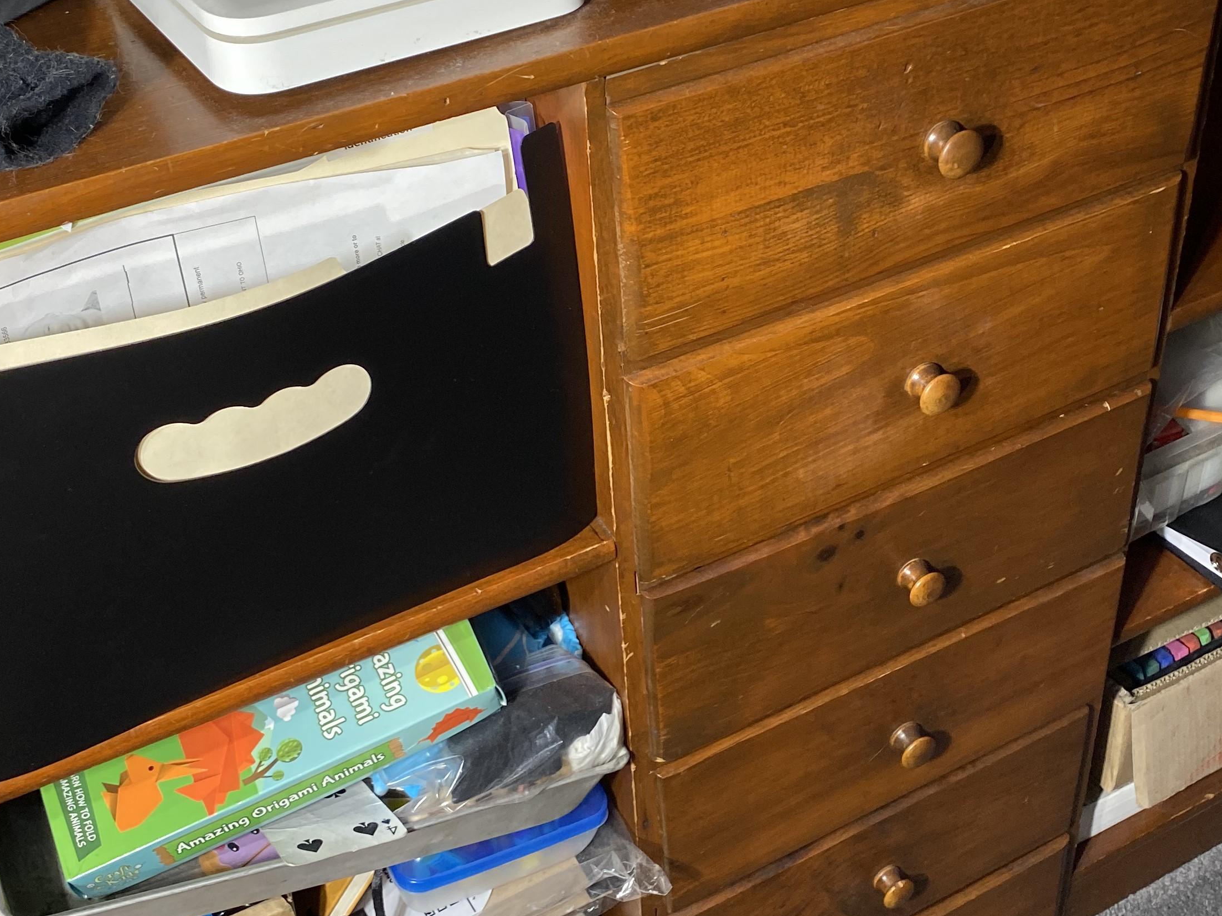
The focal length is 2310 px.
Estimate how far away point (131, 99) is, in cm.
90.4
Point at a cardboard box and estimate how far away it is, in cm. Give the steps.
Pixel: (262, 759)
Edge pixels: (56, 853), (485, 666)
Span in the image = sqrt((485 - 56)^2 + (853 - 666)^2) = 468 px
True span ≈ 22.0 cm
Distance = focal length * true span / span in the image = 2310 * 22.0 / 468 = 108.6 cm
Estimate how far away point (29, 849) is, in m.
1.089
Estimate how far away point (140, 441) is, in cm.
94.0
